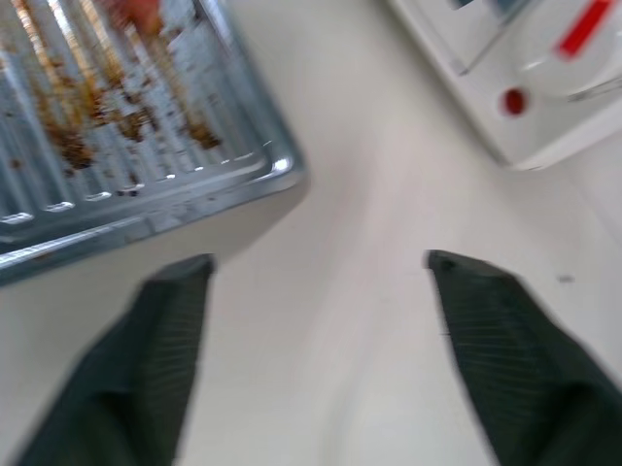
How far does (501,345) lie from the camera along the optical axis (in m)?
0.067

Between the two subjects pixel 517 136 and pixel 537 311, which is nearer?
pixel 537 311

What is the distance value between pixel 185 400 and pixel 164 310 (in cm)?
2.0

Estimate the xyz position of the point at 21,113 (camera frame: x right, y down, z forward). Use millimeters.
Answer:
(-111, -47, 149)

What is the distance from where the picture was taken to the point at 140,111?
0.166 metres

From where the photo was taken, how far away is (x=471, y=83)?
0.652 ft

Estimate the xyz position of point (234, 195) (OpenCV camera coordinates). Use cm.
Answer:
(-3.1, -1.6, 16.8)

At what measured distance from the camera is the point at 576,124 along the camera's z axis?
15.8 cm

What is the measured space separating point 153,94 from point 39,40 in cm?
5.1

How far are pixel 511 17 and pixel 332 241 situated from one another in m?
0.126

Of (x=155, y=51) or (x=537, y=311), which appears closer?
(x=537, y=311)

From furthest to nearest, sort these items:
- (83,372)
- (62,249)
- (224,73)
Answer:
(224,73) → (62,249) → (83,372)

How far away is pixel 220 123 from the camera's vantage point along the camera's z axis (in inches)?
6.94

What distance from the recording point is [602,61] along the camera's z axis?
5.55 inches

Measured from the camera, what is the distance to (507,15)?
0.547ft

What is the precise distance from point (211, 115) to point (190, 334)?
0.409ft

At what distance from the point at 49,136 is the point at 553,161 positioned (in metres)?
0.227

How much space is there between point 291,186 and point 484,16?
12.1cm

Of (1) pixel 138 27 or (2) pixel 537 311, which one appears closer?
(2) pixel 537 311

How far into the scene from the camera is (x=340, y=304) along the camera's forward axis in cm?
15.9

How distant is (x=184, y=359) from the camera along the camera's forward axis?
7.5cm

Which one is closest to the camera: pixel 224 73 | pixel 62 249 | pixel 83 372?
pixel 83 372

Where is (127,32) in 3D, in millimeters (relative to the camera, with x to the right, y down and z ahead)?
(-84, -95, 179)
